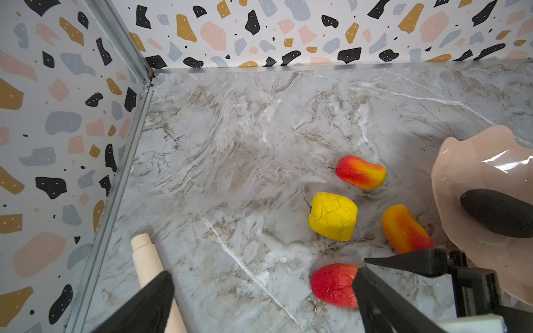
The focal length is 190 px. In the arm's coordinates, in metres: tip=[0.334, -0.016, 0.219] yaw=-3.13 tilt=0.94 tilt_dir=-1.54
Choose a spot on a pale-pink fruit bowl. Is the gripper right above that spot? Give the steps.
Pale-pink fruit bowl: at (475, 161)
Spot straight below the gripper: (265, 279)
Offset right in the picture ≈ 0.361 m
Offset up in the picture ≈ 0.164 m
Picture right, in the arm's axes = (cos(yaw), sin(yaw)) = (cos(-3.13), sin(-3.13)) = (-1.000, -0.012)
Picture up, in the arm's axes = (-sin(yaw), cos(yaw)) = (0.012, -1.000)
Move = offset right × picture right + offset up × picture up = 0.361 × (-1.000, -0.012) + 0.164 × (0.012, -1.000) = (-0.359, -0.168) m
New position = tip + move = (0.334, -0.016) + (-0.359, -0.168) = (-0.025, -0.184) m
Length of the move = √((-0.359)² + (-0.168)²) = 0.396 m
Lined up (within 0.02 m)? 0.396 ≥ 0.02, so no
